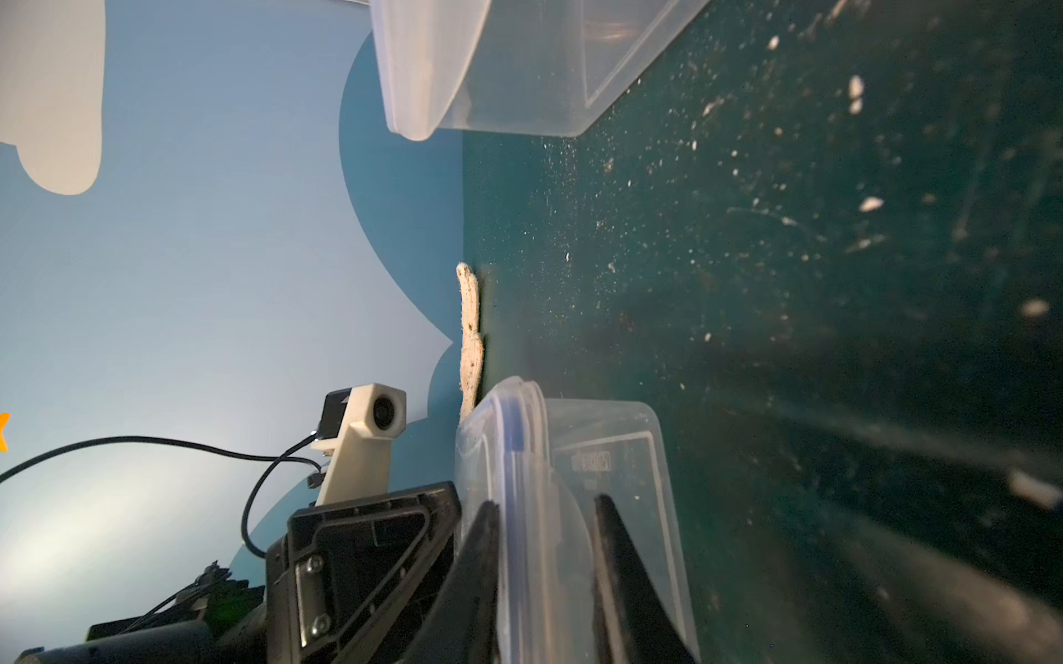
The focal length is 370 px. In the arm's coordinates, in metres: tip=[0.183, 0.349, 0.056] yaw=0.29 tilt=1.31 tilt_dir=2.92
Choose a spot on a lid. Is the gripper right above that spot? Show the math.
Lid: at (517, 437)
Going straight down, the gripper lands at: (535, 527)
Gap right in the image ≈ -0.003 m
Gap up in the image ≈ 0.021 m
Image right, in the arm's axes = (cos(yaw), sin(yaw)) = (cos(0.29), sin(0.29)) = (0.958, 0.286)
Image up, in the arm's axes = (-sin(yaw), cos(yaw)) = (-0.286, 0.958)
Move = gap right × image right + gap up × image up = -0.003 × (0.958, 0.286) + 0.021 × (-0.286, 0.958) = (-0.009, 0.019) m
Goal = tip + move = (0.183, 0.349) + (-0.009, 0.019) = (0.174, 0.368) m
Distance to move = √((-0.009)² + 0.019²) = 0.021 m
Lined up (within 0.02 m)? 0.021 ≥ 0.02, so no
